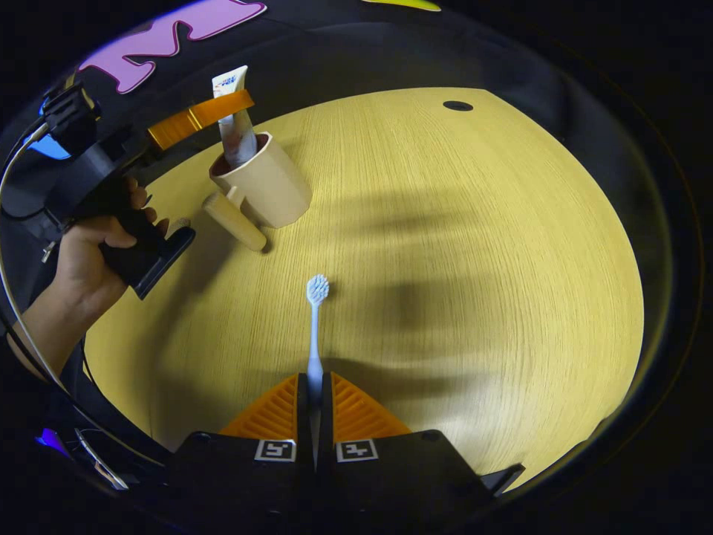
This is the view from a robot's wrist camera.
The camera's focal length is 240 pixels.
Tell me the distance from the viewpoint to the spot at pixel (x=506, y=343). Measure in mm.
155 mm
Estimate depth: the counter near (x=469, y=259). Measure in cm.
19.3 cm
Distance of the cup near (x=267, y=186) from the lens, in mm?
208 mm
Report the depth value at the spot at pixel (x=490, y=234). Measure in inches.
7.8 in
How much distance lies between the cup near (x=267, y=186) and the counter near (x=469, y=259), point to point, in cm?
20.0 cm
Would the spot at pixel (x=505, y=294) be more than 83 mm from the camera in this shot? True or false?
true
